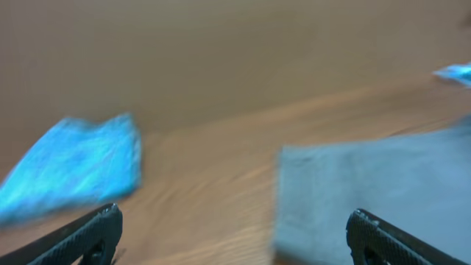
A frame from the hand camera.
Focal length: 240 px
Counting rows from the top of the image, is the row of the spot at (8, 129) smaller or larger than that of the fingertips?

The row number is smaller for the spot at (8, 129).

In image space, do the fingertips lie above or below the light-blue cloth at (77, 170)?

The fingertips appear below the light-blue cloth at (77, 170) in the photo.

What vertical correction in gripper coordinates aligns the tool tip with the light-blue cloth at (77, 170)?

It's 17 centimetres down in the gripper's frame.

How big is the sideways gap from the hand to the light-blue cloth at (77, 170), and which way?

Just about 28 centimetres to the left.

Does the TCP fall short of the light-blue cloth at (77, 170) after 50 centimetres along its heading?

no

